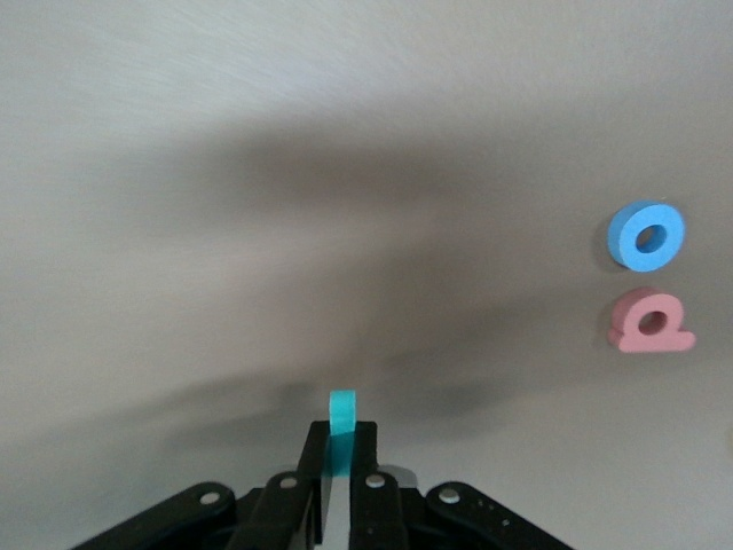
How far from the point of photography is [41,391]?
6.29 inches

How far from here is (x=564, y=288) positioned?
16.8 centimetres

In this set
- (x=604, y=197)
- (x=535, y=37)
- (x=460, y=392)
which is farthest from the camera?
(x=460, y=392)

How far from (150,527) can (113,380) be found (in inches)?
3.14

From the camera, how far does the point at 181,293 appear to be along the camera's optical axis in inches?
6.01

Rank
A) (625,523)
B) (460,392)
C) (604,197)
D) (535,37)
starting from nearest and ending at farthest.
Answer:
(535,37) → (604,197) → (460,392) → (625,523)

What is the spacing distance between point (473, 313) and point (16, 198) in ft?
0.514

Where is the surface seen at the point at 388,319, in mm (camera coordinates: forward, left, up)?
(164, -7, -14)

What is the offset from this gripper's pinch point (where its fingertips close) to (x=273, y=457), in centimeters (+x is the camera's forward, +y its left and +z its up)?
(1.6, 2.9, -1.0)

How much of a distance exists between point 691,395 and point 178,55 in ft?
0.780

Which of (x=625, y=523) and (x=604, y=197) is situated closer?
(x=604, y=197)

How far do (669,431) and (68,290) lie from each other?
0.251 meters

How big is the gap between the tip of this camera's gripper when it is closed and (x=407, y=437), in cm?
3.3

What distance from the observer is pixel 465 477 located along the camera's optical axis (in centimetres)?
19.5

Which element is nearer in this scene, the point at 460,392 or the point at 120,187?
the point at 120,187

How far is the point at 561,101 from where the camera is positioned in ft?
0.471

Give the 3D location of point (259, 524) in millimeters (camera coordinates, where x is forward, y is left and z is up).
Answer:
(93, 23, -52)

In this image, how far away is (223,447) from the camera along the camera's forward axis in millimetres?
176

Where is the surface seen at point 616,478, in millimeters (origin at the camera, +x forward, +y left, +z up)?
(206, -116, -93)

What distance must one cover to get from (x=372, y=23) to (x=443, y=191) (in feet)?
0.182

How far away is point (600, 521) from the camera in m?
0.215

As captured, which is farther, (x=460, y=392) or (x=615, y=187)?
(x=460, y=392)

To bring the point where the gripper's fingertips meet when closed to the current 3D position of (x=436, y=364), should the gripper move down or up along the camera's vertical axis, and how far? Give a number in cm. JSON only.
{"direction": "up", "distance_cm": 2.9}

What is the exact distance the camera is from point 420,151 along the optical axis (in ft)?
0.474

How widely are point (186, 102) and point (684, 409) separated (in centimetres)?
23.3

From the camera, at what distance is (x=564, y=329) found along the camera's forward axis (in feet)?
0.572

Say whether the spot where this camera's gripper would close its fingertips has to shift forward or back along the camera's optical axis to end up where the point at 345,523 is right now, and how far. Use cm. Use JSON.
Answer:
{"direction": "forward", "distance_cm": 3.1}
